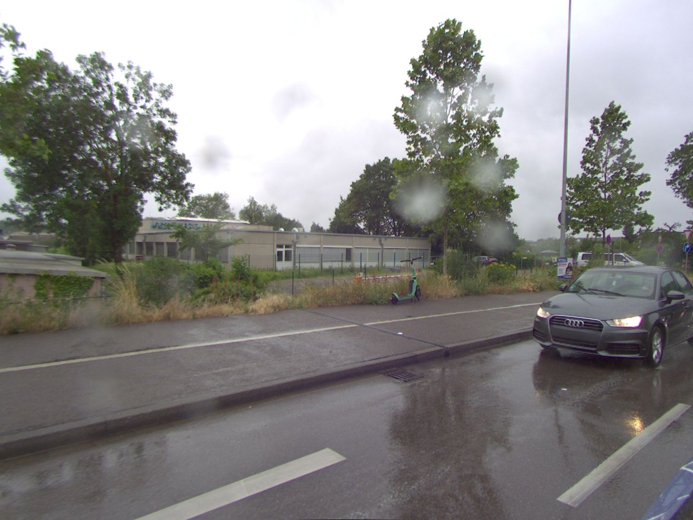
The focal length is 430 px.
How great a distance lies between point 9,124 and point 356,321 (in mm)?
7066

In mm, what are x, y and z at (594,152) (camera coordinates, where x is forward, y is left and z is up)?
(21751, -12654, 5284)

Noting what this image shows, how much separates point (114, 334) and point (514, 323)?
7425 mm

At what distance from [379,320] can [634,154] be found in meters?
19.1

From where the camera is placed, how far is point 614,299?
6.33 metres

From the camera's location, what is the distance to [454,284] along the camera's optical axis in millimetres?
14239

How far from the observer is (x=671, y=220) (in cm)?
7324

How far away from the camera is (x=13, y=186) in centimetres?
2707

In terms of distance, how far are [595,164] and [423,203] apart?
1302 centimetres

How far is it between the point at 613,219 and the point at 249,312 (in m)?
19.6

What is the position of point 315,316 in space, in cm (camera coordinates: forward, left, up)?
(874, 61, -111)

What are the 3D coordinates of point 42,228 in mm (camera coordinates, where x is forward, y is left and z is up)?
(28720, 20196, 2044)

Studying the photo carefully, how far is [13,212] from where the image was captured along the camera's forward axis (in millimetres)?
27946

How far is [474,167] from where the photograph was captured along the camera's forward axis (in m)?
13.0

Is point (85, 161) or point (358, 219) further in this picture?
point (358, 219)

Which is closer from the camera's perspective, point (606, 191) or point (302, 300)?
point (302, 300)

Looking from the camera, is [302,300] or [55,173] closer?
[302,300]

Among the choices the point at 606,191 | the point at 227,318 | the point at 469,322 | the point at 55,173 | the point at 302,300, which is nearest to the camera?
the point at 227,318

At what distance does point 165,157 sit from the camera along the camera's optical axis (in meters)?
32.4

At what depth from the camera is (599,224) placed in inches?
832

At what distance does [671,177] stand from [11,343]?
5798cm

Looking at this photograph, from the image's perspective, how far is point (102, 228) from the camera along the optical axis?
29558mm

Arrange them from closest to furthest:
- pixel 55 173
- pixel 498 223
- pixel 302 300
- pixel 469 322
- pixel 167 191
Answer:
1. pixel 469 322
2. pixel 302 300
3. pixel 55 173
4. pixel 167 191
5. pixel 498 223
